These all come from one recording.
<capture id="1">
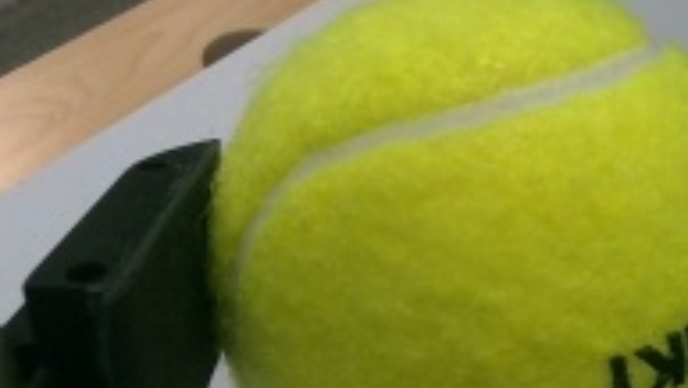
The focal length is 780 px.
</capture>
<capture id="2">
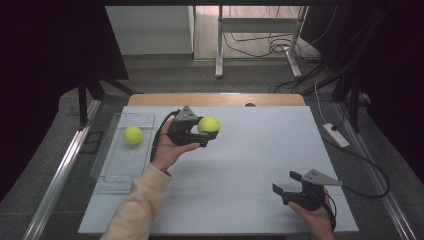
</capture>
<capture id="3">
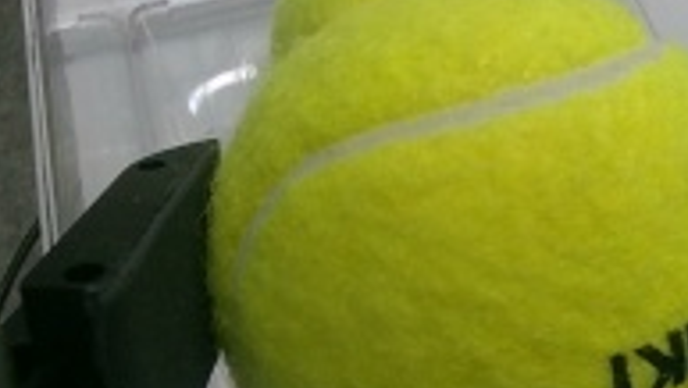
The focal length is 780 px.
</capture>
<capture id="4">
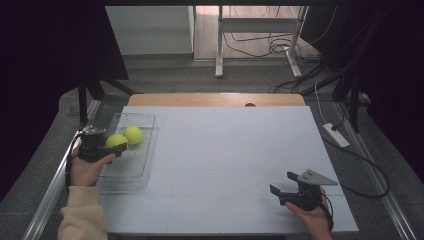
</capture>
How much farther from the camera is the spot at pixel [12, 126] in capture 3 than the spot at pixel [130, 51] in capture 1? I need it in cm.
61.5 cm
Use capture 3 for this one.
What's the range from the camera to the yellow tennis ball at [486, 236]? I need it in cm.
7.6 cm
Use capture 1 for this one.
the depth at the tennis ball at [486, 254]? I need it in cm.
7.6 cm
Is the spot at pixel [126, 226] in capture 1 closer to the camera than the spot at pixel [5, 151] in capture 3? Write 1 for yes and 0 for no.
1
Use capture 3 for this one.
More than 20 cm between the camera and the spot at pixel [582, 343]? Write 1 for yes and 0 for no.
0
